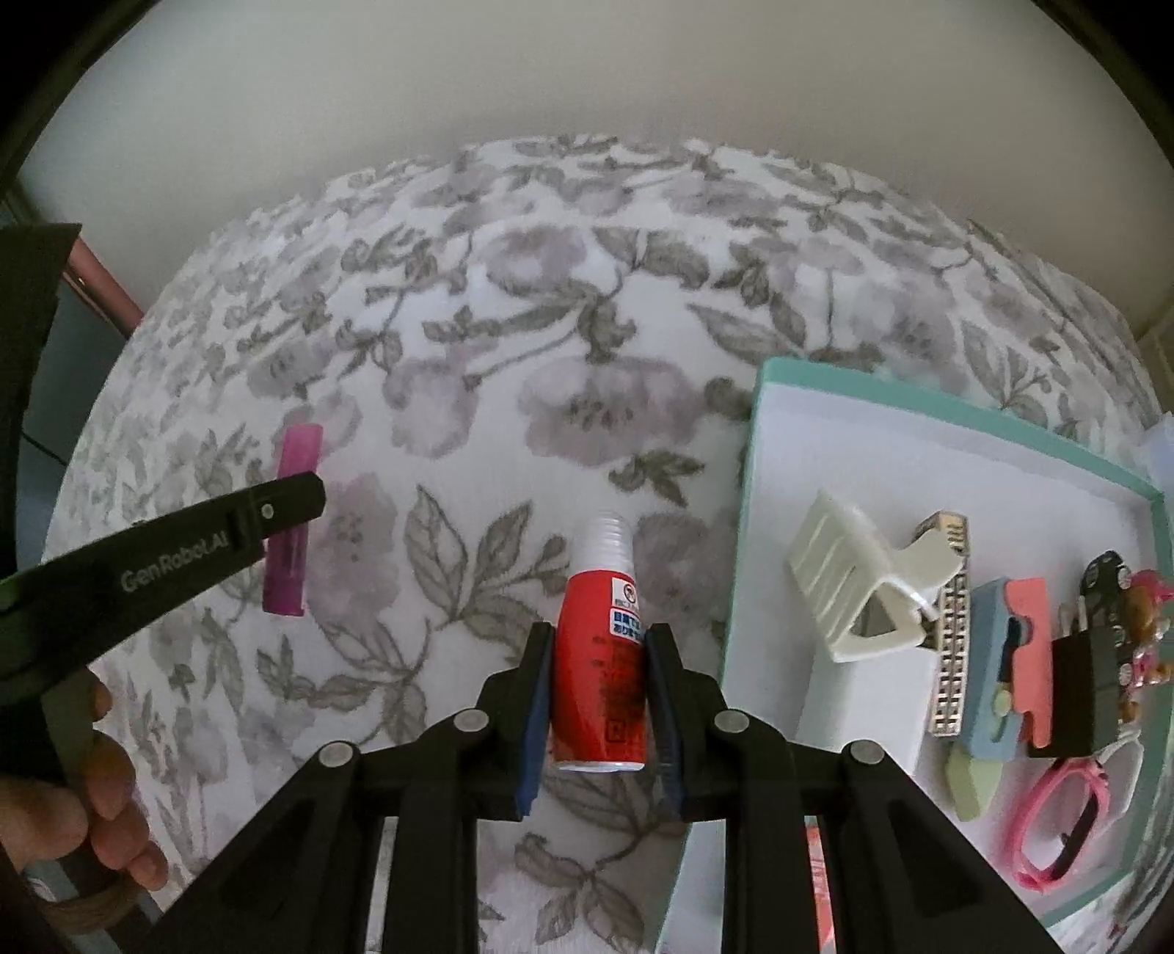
Determine the physical width of the small red bottle at (600, 661).
2.3 centimetres
Distance from the rhinestone barrette at (951, 624) to the teal-rimmed box at (742, 529)?
[A] 8.7 centimetres [B] 12.8 centimetres
[A] 8.7 centimetres
